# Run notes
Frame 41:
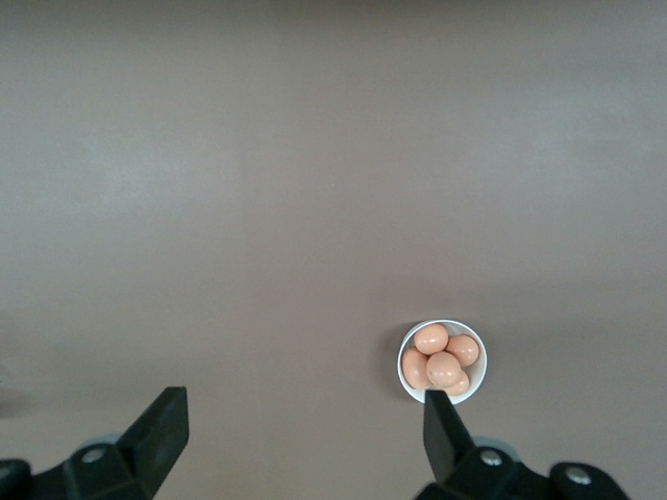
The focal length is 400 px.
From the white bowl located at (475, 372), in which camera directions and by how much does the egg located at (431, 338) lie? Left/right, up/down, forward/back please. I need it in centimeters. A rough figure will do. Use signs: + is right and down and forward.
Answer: [-6, -5, -2]
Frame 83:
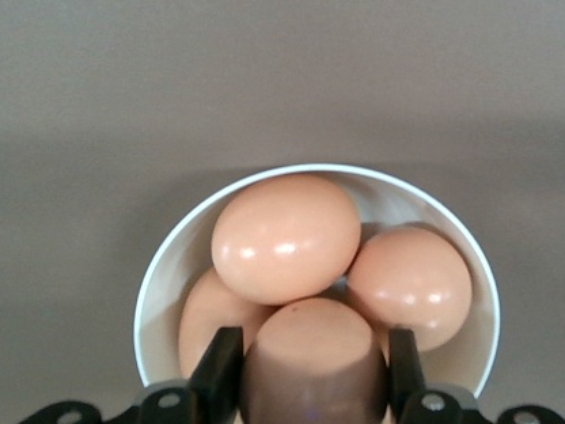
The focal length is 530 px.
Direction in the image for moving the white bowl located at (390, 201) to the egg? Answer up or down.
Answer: down
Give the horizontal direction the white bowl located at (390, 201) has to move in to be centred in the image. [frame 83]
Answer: left
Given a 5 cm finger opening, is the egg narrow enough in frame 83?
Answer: yes
